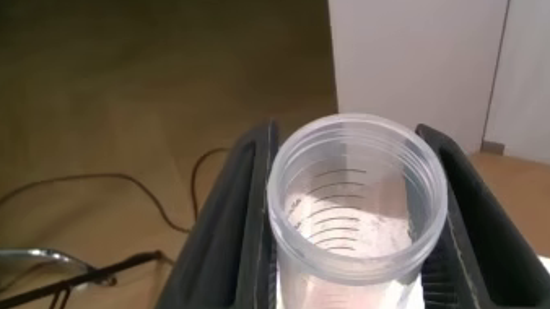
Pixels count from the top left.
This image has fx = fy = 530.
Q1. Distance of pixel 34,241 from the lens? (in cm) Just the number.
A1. 157.9

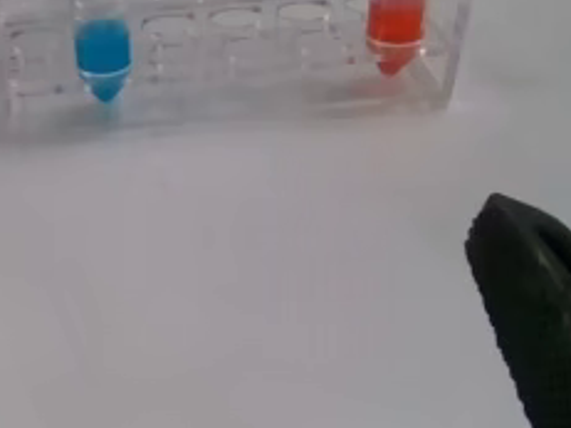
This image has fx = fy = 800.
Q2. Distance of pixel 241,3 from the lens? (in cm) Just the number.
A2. 39.1

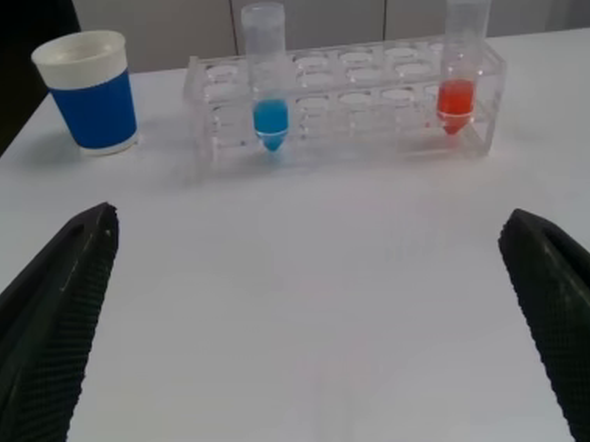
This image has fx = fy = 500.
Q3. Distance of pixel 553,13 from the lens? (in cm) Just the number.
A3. 110.9

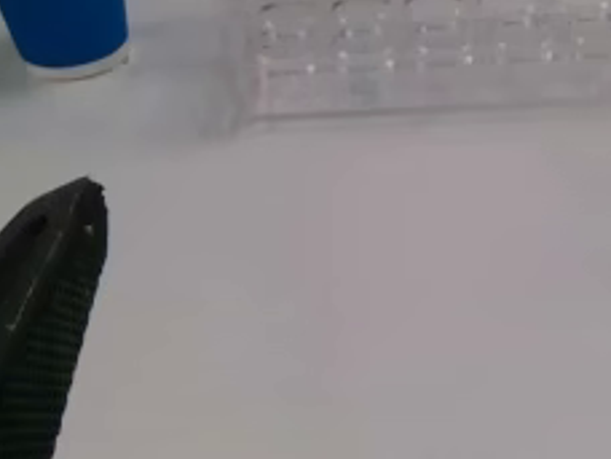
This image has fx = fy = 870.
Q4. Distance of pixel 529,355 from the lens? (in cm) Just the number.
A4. 29.3

